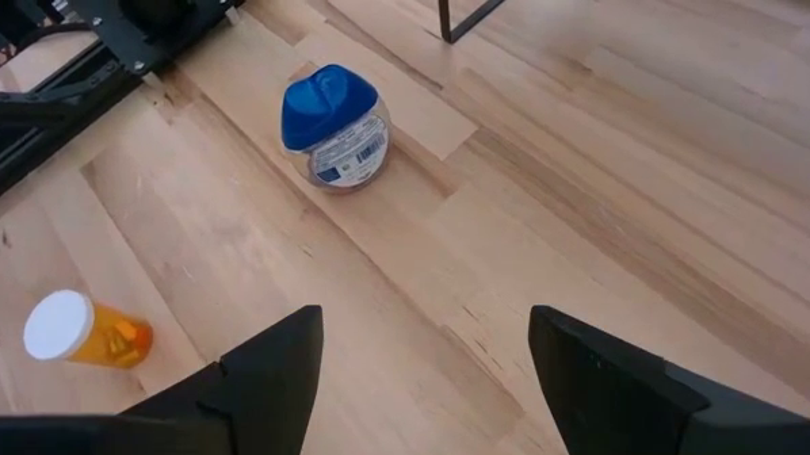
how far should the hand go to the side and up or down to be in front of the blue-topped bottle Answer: Left 4.5 cm and up 4.0 cm.
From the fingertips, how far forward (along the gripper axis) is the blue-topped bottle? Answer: 18.9 cm.
